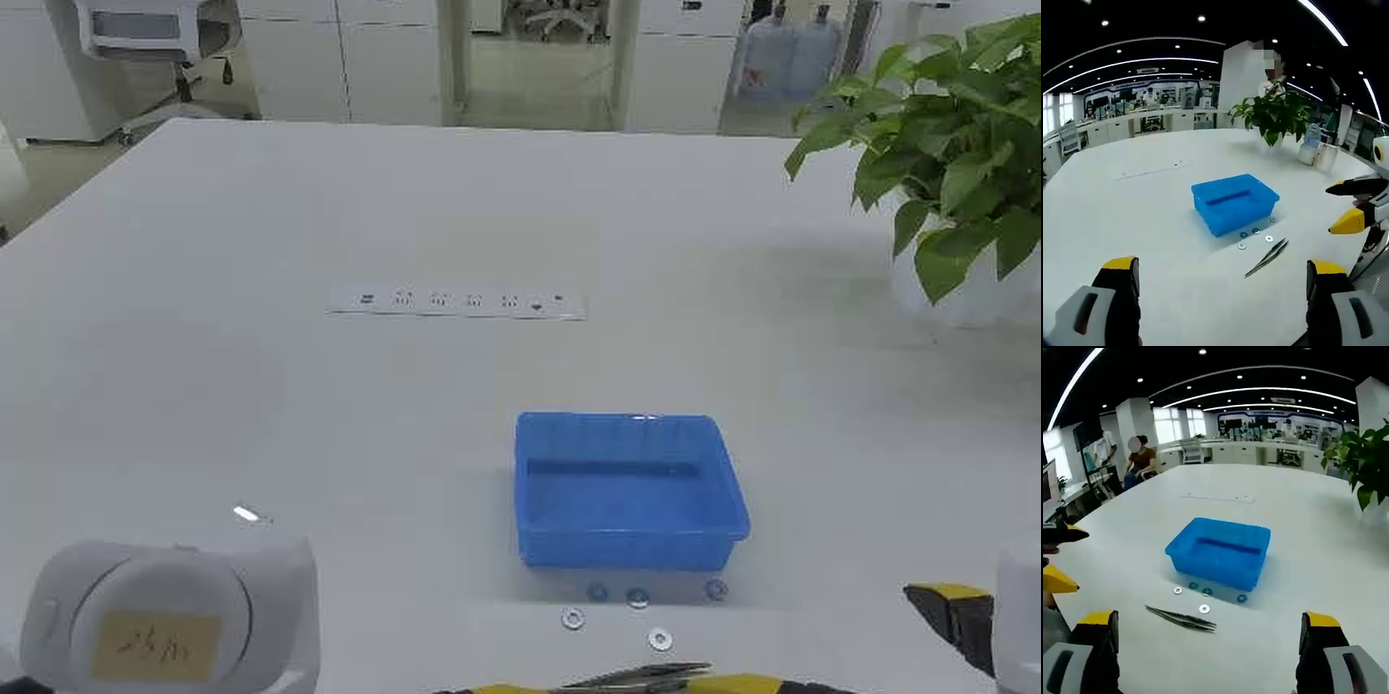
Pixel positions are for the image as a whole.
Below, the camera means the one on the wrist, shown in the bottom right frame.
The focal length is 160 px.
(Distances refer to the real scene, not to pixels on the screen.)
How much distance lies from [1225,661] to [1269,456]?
161.45 inches

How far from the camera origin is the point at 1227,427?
161.59 inches

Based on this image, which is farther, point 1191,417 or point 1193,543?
point 1191,417

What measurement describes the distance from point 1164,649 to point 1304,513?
1.556 ft

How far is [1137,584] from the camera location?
0.269 m

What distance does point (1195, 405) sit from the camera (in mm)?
4517

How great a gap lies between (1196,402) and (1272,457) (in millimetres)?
3176

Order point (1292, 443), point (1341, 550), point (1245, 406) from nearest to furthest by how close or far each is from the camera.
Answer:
point (1341, 550)
point (1292, 443)
point (1245, 406)

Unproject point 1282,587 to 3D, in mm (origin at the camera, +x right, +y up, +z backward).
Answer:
(113, -110, -243)

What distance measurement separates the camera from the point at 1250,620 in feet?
0.655

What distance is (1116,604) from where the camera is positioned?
0.227 metres

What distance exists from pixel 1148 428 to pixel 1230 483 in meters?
3.899

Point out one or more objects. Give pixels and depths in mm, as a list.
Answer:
- tweezers (1181, 619): 208 mm

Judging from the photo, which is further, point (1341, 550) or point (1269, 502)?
point (1269, 502)

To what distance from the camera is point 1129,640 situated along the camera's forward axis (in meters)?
0.170

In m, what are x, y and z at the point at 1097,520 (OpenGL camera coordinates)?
(-0.483, 0.012, -0.543)

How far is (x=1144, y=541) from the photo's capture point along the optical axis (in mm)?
387

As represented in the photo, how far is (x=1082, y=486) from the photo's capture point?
5.540 ft
